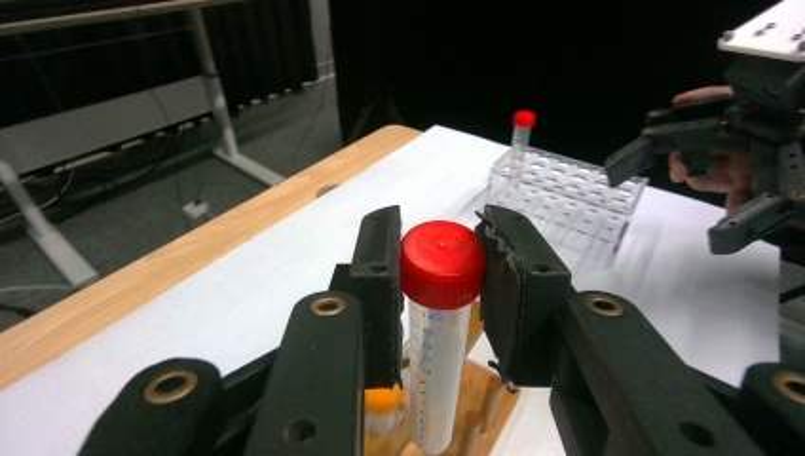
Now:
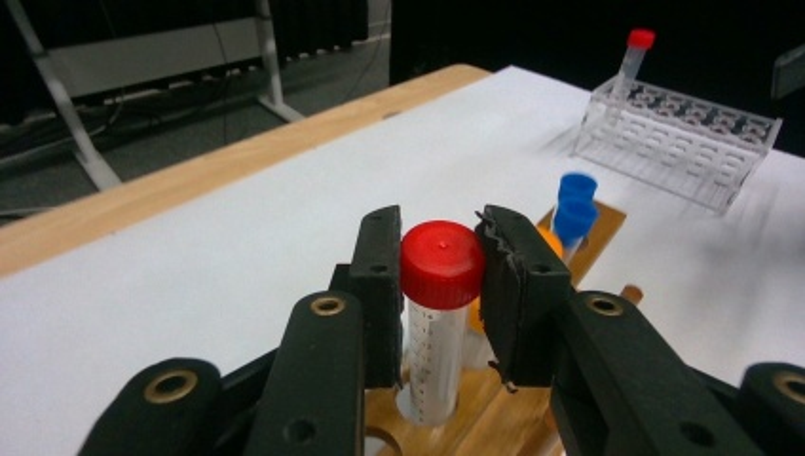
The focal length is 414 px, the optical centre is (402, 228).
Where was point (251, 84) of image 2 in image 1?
[205, 136]
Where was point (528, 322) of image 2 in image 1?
on the gripper
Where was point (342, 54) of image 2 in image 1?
[294, 96]
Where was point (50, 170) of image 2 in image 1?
[0, 249]
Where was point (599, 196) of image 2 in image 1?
hidden
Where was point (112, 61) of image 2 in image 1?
[59, 134]
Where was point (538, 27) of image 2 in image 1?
[469, 68]
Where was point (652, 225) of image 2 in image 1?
hidden
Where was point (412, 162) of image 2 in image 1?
[341, 243]
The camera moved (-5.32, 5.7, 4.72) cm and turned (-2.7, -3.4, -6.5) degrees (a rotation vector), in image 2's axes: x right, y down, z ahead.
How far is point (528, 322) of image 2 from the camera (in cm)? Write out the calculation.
Match in image 1: it moves with the camera, so can't triangulate
Estimated depth ≈ 7.6 cm
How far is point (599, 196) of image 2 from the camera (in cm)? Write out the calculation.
Match in image 1: hidden, so can't triangulate
Estimated depth ≈ 39.9 cm
